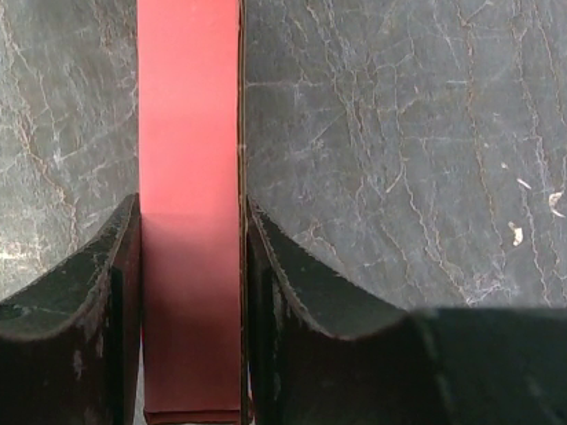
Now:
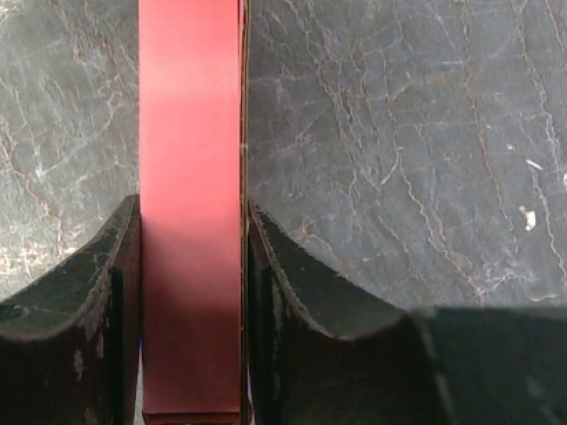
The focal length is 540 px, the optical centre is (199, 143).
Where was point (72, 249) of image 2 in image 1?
[83, 239]
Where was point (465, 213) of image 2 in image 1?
[460, 226]
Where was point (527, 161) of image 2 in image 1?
[518, 180]
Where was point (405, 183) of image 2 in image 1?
[407, 193]
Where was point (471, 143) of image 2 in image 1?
[469, 159]
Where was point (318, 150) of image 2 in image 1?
[329, 156]
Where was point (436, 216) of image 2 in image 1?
[434, 227]
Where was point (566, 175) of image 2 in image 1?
[551, 195]
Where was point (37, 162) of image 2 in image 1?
[56, 148]
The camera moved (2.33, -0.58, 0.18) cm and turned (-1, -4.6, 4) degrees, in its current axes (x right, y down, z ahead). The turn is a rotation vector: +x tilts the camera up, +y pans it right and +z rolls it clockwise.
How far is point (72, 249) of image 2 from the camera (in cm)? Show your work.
Match in image 1: (83, 239)
Lens distortion: small
Corrected for the turn = (83, 239) rotated by (1, 4.6, -4) degrees = (134, 234)
Shift in x = 134 - 72 = 62 px
Pixels from centre = 134 - 199 = -65 px
Depth = (focal length * move right - pixels from centre * move ahead) / shift = (540 * 2.33 - (-65) * 0.18) / 62 = (1258.2 - (-11.7)) / 62 = 1269.9 / 62 = 20.5 cm
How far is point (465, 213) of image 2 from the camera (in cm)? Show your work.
Match in image 1: (460, 226)
Lens distortion: small
Corrected for the turn = (460, 226) rotated by (1, 4.6, -4) degrees = (520, 199)
Shift in x = 520 - 465 = 55 px
Pixels from centre = 520 - 199 = 321 px
Depth = (focal length * move right - pixels from centre * move ahead) / shift = (540 * 2.33 - 321 * 0.18) / 55 = (1258.2 - 57.78) / 55 = 1200.42 / 55 = 21.8 cm
